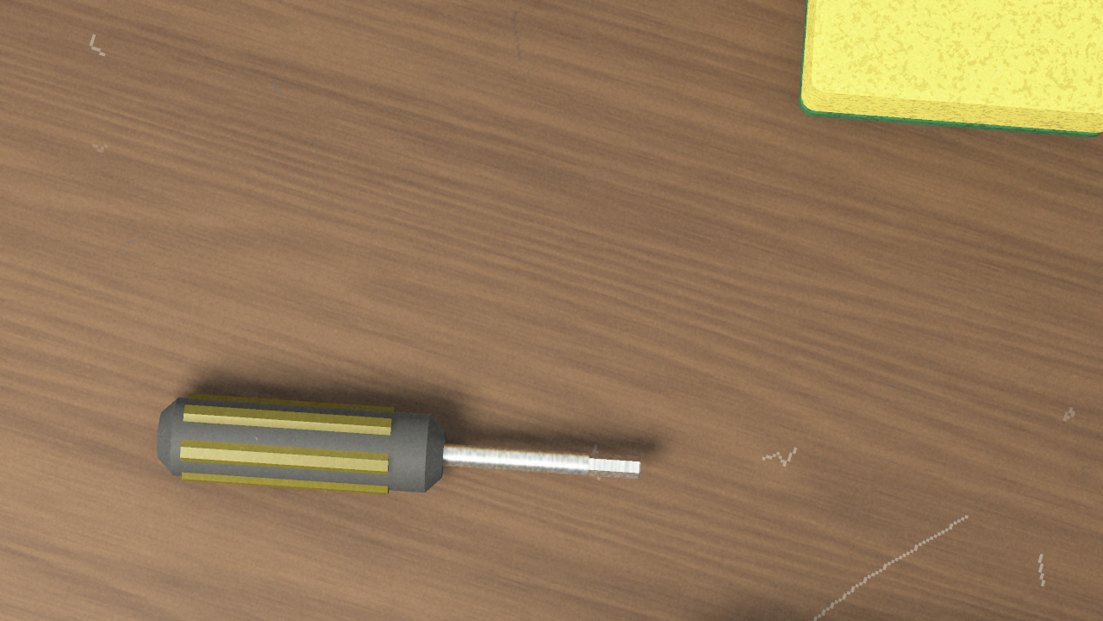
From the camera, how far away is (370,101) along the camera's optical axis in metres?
0.597

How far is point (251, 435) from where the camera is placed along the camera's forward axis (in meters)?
0.576

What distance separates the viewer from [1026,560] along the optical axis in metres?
0.590

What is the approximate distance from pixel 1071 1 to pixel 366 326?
0.148 metres

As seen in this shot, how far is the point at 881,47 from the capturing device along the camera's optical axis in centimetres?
56.4

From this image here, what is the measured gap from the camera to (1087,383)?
592 mm

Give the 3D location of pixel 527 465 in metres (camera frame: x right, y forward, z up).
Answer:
(-0.005, 0.581, -0.029)

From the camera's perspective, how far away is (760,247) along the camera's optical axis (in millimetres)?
595

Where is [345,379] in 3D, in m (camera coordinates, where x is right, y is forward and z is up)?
(-0.040, 0.593, -0.013)

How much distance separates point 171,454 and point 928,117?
0.158 metres

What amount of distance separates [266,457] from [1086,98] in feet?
0.548

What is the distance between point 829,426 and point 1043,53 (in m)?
0.084

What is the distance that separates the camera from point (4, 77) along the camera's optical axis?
598 mm

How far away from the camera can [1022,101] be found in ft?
1.852

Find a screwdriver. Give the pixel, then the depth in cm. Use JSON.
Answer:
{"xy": [339, 447], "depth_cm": 57.6}
